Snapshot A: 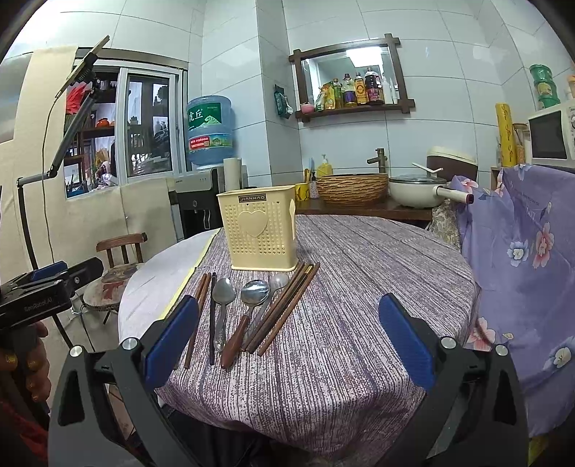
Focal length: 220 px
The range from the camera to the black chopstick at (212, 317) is 28.6 centimeters.
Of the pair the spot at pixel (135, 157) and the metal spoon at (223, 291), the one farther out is the spot at pixel (135, 157).
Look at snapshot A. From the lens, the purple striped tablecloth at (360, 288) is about 33.0 centimeters away.
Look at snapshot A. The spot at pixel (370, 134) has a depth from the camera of 121.0 centimeters.
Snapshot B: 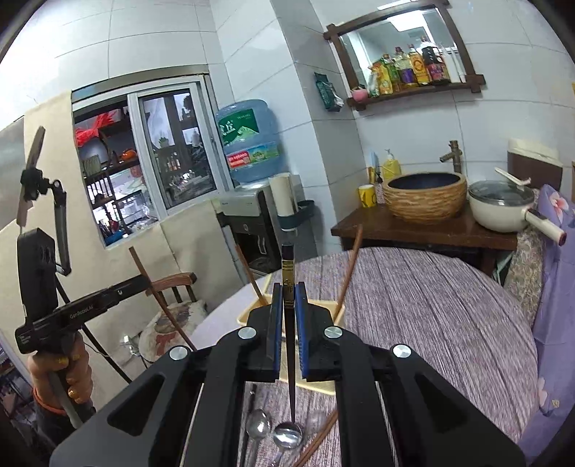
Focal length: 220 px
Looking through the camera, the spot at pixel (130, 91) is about 72.6 centimeters away.
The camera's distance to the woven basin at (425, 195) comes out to 65.9 centimeters.
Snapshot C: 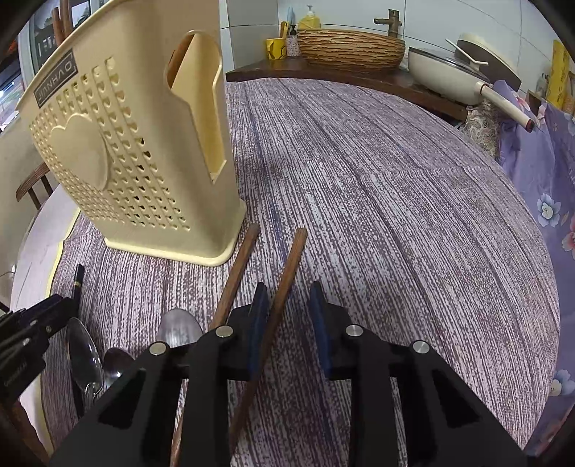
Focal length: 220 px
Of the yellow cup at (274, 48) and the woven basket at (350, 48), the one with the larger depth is the yellow cup.
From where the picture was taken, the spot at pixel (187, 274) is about 14.0 centimeters away.
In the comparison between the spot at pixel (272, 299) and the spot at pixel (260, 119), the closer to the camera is the spot at pixel (272, 299).
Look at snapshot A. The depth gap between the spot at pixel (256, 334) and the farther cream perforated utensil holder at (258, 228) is 15.8 centimeters.
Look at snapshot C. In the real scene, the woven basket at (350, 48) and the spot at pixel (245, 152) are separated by 54.4 centimeters, point to point.
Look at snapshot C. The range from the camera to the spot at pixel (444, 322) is 10.9 centimeters.
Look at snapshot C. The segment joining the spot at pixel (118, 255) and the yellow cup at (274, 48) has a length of 98.9 centimeters.
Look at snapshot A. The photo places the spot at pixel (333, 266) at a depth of 42.0 centimeters.
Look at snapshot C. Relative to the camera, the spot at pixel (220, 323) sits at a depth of 11.5 centimeters.
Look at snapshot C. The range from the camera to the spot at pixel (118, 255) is 14.9 centimeters.
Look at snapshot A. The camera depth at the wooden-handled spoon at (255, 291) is 31.8 centimeters.
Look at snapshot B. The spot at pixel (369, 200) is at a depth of 109.9 centimeters.
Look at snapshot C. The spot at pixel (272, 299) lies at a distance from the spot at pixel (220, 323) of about 3.4 centimeters.
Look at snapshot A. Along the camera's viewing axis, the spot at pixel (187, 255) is 54.4 centimeters out.
